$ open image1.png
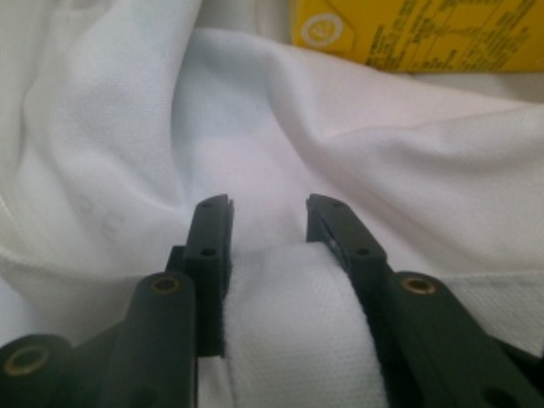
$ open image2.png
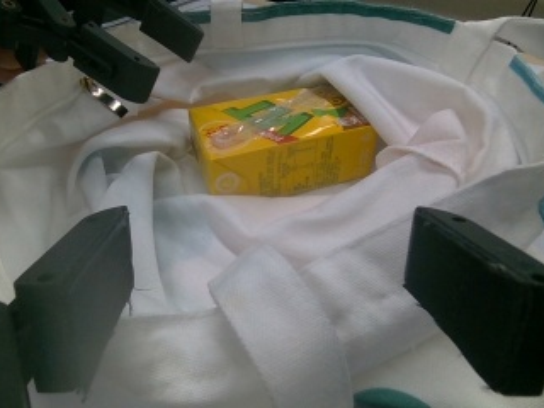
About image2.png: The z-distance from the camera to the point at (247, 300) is 0.095 metres.
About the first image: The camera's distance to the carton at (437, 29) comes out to 0.135 metres.
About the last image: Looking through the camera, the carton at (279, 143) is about 0.214 metres away.
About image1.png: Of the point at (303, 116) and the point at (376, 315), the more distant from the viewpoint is the point at (303, 116).
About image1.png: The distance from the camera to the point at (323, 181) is 0.104 metres.
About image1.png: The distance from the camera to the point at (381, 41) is 0.121 metres.
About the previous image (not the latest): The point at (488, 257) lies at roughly 0.086 metres from the camera.
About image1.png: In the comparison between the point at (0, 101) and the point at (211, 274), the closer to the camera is the point at (211, 274).
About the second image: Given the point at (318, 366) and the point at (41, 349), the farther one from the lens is the point at (318, 366).
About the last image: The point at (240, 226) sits 0.191 metres from the camera.
